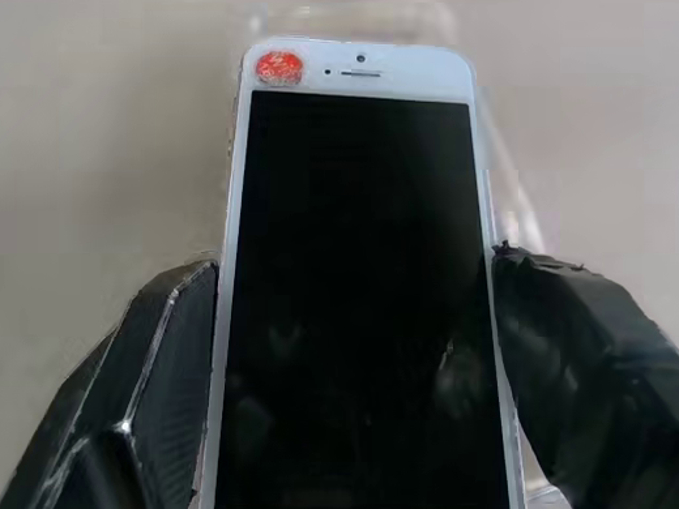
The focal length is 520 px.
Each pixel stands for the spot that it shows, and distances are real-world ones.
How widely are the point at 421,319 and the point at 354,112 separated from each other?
47 mm

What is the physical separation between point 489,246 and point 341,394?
41mm

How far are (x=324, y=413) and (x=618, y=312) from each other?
4.7cm

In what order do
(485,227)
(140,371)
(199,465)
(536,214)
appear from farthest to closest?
(536,214) → (485,227) → (199,465) → (140,371)

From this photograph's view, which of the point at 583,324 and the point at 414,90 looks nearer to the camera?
the point at 583,324

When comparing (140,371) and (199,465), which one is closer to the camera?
(140,371)

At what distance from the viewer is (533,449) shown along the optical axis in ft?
0.28

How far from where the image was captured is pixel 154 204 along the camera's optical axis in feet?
0.39

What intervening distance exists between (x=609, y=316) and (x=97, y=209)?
10.5 centimetres

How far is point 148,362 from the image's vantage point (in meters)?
0.06

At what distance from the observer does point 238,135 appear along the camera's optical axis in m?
0.11

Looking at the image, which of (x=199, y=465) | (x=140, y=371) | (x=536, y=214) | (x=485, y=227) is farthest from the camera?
(x=536, y=214)

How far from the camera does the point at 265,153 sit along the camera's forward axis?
0.11 metres

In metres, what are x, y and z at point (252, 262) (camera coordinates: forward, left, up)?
(0.096, 0.016, -0.002)

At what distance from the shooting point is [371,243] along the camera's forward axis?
3.95 inches

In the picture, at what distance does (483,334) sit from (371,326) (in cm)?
2.1

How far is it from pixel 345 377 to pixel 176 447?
3.1 centimetres

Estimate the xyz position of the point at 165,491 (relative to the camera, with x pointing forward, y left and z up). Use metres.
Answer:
(0.066, 0.023, -0.031)

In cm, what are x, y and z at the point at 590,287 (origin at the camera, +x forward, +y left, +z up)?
(7.6, -3.6, -0.5)

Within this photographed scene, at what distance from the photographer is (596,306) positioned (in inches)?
2.83

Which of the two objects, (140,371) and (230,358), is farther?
(230,358)

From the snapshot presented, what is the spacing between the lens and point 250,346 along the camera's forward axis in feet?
0.30

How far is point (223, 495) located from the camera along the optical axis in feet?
0.27
